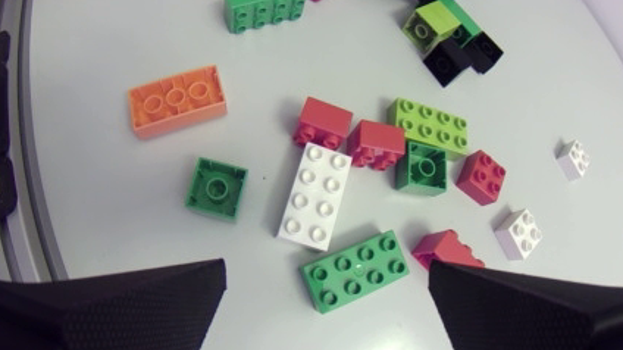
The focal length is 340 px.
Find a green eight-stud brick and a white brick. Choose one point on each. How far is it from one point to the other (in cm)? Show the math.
Green eight-stud brick: pixel (353, 272), depth ≈ 19.9 cm
White brick: pixel (315, 197), depth ≈ 20.4 cm
Offset across the image ≈ 5.1 cm
Depth offset = 20.4 - 19.9 = 0.5 cm
Straight-line distance = √(offset across the image² + depth offset²) = √(5.1² + 0.5²) = 5.1 cm
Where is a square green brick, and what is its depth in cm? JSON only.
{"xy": [224, 187], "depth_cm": 19.7}
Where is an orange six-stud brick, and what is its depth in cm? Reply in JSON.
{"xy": [177, 100], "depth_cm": 20.3}
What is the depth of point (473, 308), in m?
0.081
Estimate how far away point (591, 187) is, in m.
0.311
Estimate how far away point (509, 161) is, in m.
0.279
